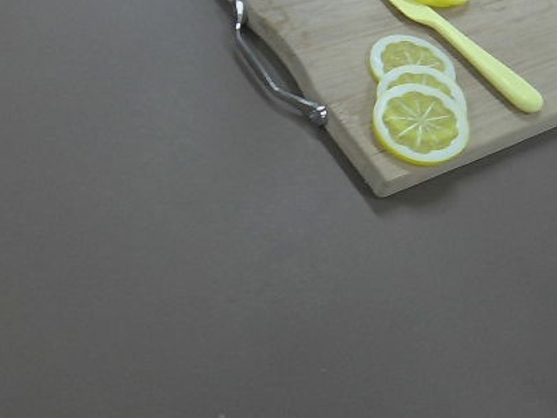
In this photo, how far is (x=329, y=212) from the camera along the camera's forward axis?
352 millimetres

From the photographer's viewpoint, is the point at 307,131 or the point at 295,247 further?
the point at 307,131

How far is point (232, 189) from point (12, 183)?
0.369 feet

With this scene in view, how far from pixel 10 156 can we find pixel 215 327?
0.14 metres

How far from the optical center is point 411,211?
36.2 centimetres

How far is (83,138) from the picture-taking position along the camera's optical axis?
1.171 ft

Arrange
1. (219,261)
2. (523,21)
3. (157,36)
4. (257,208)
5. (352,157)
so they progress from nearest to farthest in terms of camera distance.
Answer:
(219,261) → (257,208) → (352,157) → (157,36) → (523,21)

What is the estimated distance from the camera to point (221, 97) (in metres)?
0.39

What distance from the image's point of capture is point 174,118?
14.81 inches

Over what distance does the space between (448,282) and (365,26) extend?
18.9cm

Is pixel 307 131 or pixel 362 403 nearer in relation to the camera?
pixel 362 403

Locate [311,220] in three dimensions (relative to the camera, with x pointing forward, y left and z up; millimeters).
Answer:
(347, -18, -6)

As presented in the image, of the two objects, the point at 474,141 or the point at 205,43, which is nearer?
the point at 474,141

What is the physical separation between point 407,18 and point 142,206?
233 mm

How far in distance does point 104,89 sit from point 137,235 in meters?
0.11

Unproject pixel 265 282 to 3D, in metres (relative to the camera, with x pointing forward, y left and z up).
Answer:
(0.320, 0.006, -0.037)

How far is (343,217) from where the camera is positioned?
1.153 ft

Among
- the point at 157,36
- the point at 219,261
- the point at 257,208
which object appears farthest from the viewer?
the point at 157,36

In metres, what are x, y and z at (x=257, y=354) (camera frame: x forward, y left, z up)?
(0.297, 0.010, -0.068)

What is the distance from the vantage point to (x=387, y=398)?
294mm

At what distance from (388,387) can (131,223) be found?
0.15m

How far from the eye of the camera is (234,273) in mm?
320

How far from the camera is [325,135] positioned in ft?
1.27
